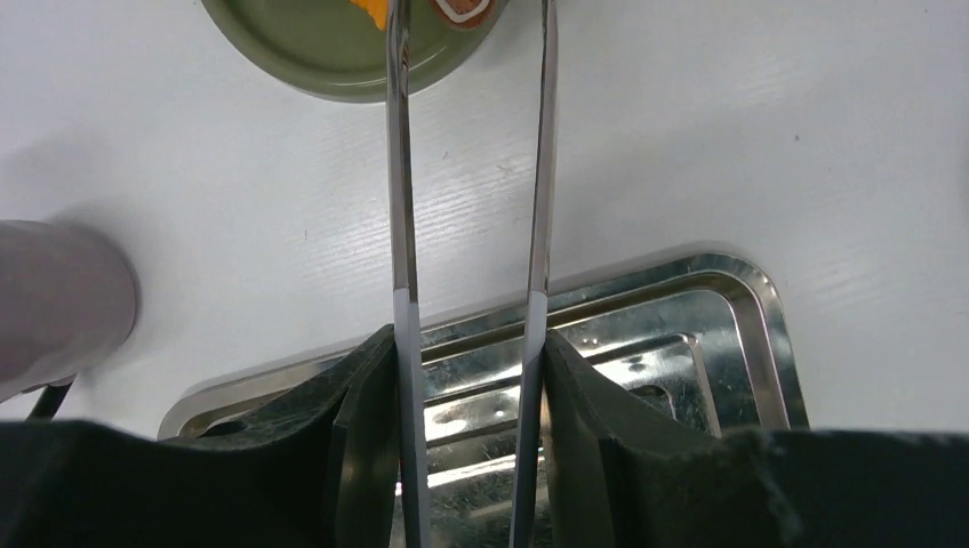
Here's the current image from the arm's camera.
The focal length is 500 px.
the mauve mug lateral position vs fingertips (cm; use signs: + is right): -20
